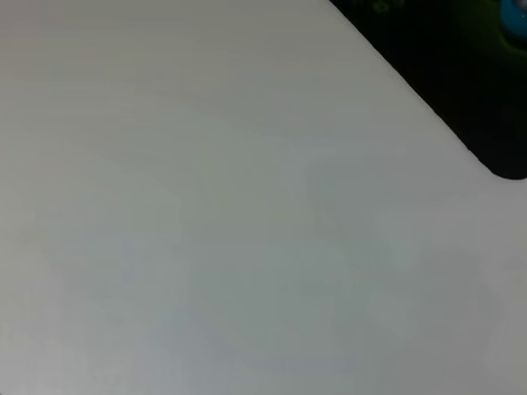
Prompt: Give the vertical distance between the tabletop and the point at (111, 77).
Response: 0.0 inches

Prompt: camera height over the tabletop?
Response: 13.9 inches

